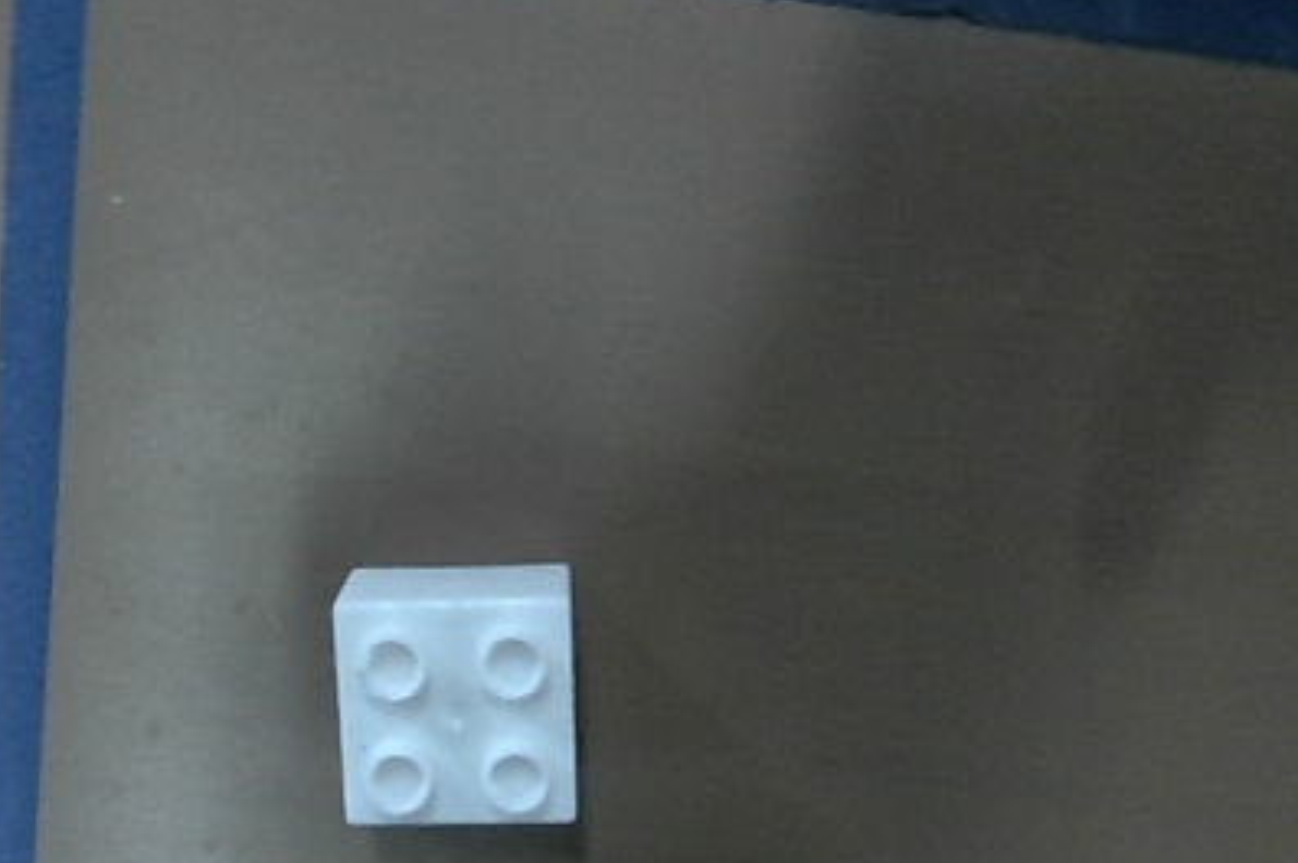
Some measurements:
How far does the block lie from the point of view of this shot? Answer in mm.
188
What's the actual width across the block? Answer in mm.
30
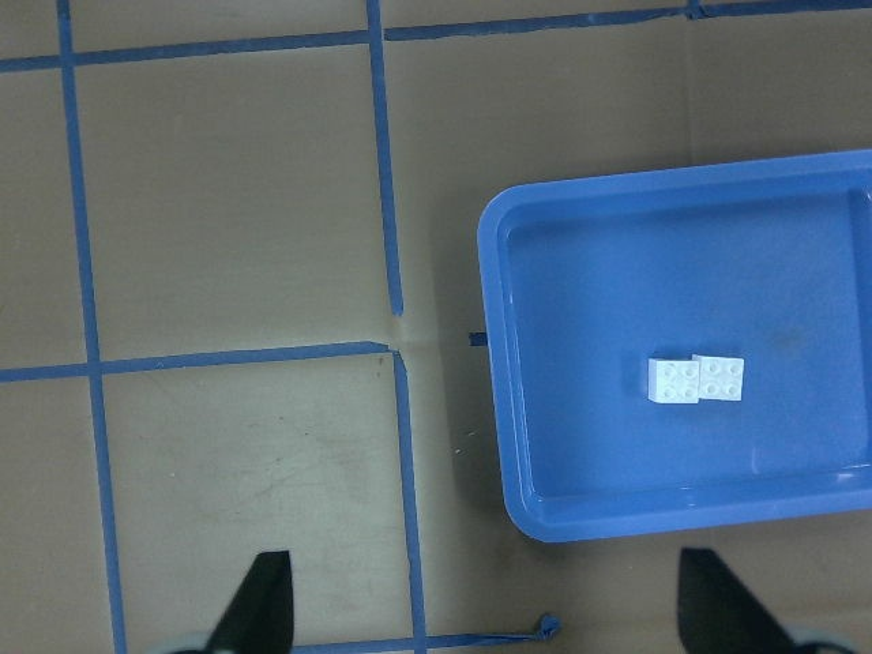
How far does the block seen at (673, 380) lie from the point of view of this shot? Answer in mm.
478
